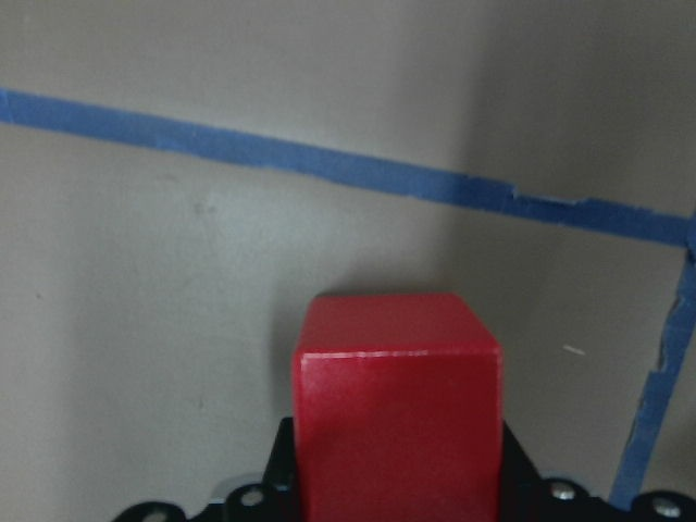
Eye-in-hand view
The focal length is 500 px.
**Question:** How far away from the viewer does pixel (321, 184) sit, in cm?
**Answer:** 15.4 cm

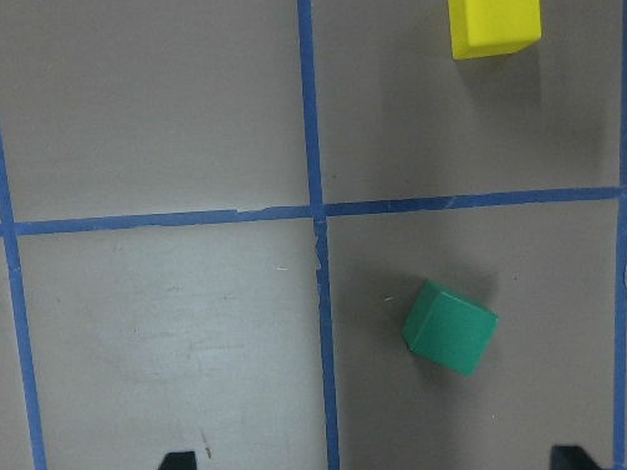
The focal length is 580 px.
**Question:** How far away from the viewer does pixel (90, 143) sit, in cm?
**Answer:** 43.7 cm

